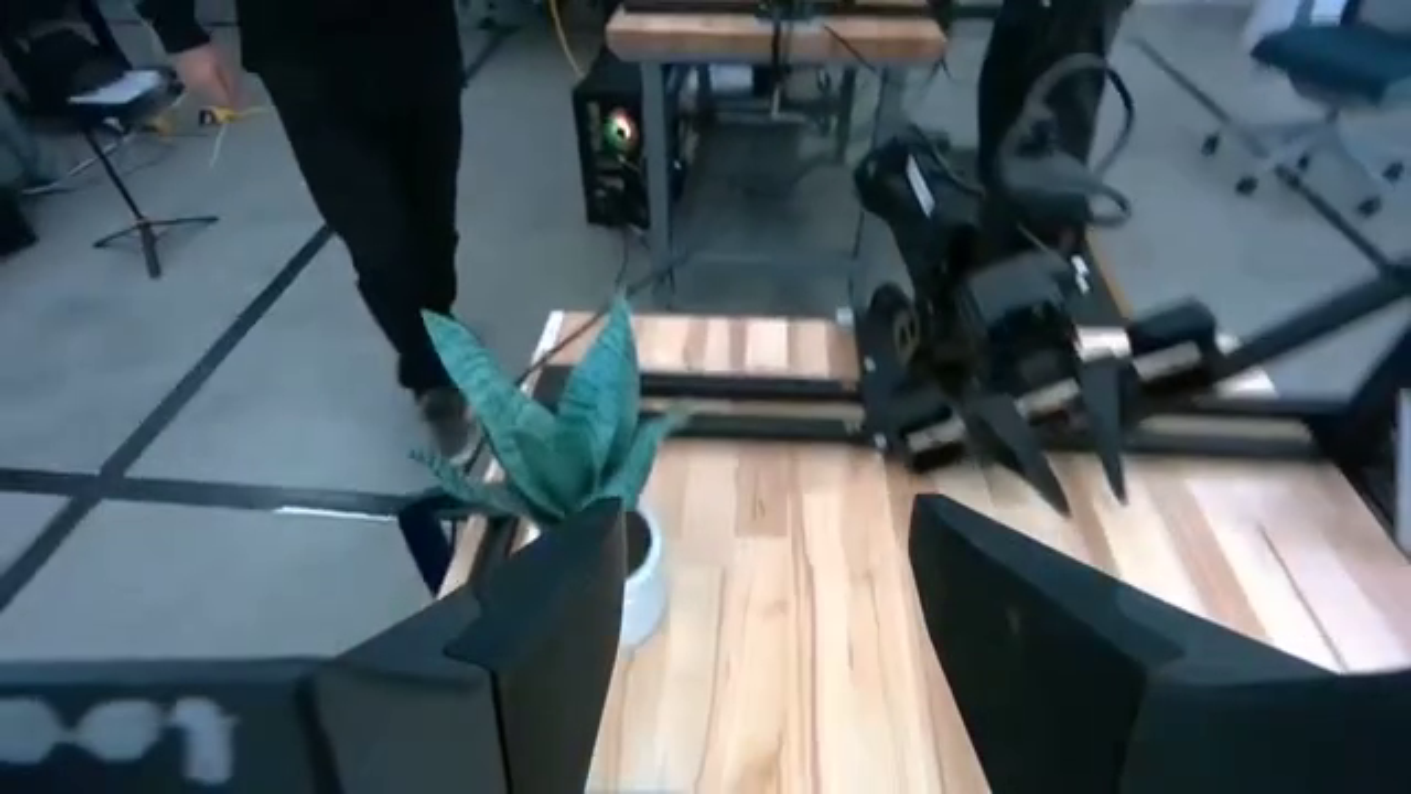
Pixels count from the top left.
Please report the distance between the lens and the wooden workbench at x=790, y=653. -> 0.529 meters
